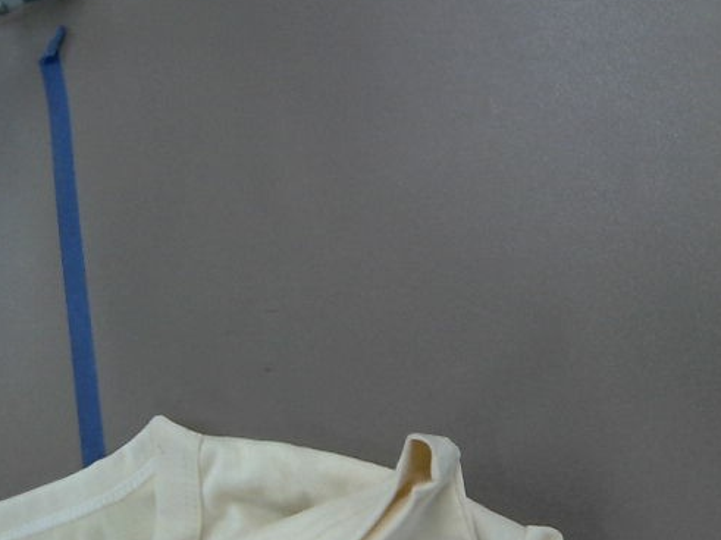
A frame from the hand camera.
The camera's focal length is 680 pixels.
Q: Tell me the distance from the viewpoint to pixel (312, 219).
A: That's 9.9 inches.
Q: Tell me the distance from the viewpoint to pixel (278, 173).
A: That's 10.2 inches.
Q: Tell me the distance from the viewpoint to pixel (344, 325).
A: That's 9.5 inches.
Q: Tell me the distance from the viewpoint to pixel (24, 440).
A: That's 10.4 inches.
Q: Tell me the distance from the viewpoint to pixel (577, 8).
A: That's 9.6 inches.
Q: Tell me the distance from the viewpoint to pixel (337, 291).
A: That's 9.6 inches.
